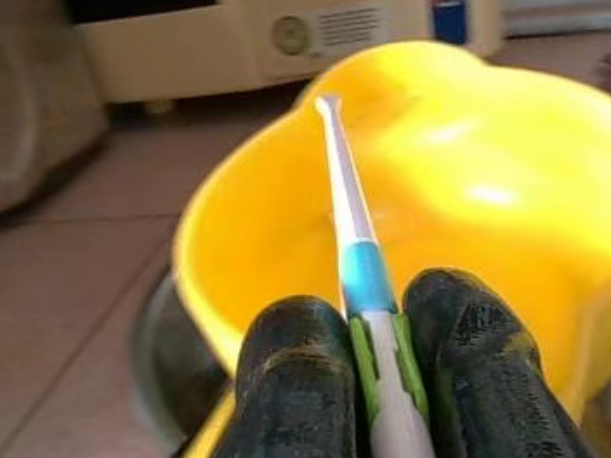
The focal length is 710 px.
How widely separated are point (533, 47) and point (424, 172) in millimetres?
245

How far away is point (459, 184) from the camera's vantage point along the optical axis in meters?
0.20

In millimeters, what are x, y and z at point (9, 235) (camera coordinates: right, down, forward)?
(-136, 3, 325)

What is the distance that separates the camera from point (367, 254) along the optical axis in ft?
0.36

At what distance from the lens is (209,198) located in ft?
0.58

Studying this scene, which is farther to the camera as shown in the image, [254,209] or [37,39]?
[37,39]

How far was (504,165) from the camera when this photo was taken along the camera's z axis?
0.649 ft

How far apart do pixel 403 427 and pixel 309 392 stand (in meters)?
0.01

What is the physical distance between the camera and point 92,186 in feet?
1.16

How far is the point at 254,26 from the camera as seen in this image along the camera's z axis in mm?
356

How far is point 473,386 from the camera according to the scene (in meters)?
0.07

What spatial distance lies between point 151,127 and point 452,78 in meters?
0.24

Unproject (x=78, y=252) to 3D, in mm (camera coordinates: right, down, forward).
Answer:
(-96, 10, 299)

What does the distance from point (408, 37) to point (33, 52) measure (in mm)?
177

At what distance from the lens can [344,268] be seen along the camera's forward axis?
10.9 cm

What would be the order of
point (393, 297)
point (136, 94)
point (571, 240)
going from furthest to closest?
point (136, 94), point (571, 240), point (393, 297)
